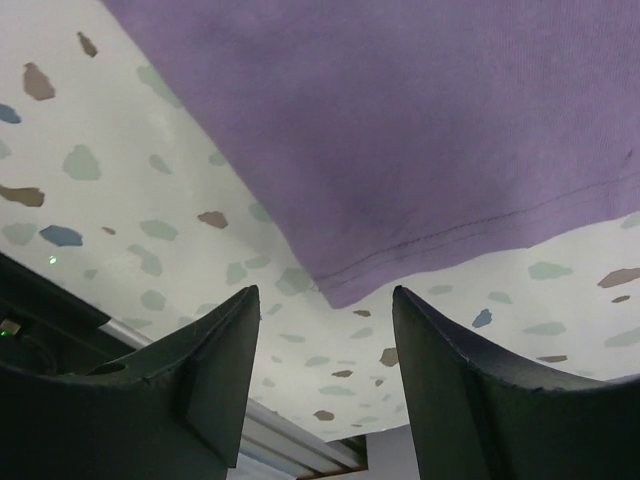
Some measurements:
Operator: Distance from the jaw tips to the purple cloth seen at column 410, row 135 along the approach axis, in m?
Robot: 0.026
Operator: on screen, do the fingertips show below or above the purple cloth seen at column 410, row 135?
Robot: below
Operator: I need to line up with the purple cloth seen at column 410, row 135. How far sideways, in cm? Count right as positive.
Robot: 2.8
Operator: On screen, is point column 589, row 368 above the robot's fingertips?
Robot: no
